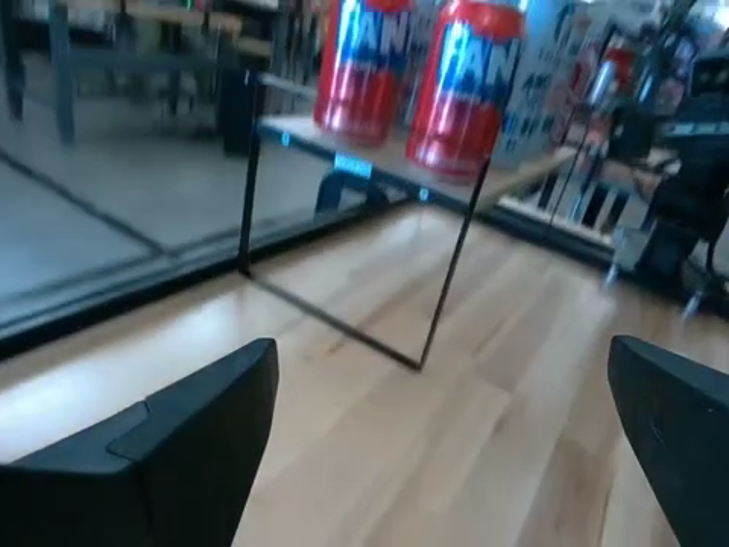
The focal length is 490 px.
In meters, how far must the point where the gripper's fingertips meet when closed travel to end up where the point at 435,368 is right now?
0.31

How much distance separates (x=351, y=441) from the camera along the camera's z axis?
322 mm

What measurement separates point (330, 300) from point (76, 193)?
100.66 inches

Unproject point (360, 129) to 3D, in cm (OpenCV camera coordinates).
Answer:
(-0.2, -11.5, 39.8)

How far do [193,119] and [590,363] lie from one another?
3.97 metres

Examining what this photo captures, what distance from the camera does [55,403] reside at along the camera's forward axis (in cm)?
30.7

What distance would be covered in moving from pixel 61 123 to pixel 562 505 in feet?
11.85

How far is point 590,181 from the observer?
164.9cm

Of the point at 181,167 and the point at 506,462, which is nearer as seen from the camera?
the point at 506,462

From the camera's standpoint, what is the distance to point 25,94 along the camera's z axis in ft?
11.14

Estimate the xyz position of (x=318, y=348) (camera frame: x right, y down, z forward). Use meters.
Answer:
(-0.037, 0.061, 0.402)

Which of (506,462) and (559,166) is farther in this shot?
(559,166)

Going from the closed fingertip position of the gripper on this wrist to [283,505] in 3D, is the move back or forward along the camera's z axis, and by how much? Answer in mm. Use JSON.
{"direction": "forward", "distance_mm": 164}

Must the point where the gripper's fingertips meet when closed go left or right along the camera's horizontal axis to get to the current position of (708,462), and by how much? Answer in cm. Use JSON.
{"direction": "right", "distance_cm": 3.5}

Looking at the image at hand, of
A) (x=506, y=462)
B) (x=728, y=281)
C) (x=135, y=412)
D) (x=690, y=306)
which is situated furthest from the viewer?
(x=728, y=281)

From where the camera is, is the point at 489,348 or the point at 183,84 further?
the point at 183,84

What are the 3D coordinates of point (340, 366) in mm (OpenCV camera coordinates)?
(-18, 73, 388)

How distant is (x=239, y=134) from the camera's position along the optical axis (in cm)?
378.3

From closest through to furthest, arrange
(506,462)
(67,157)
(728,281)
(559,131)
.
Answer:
(506,462)
(559,131)
(728,281)
(67,157)

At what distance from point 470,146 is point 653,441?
0.970ft

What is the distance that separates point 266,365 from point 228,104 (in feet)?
13.21

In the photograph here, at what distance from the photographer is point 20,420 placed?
292mm

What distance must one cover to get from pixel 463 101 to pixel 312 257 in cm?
26.2

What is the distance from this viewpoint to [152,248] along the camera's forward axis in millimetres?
2232

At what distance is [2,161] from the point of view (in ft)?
8.96

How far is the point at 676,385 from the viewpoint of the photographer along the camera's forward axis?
0.08m

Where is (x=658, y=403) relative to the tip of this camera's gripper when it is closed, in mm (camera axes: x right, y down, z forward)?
(34, 3, -25)
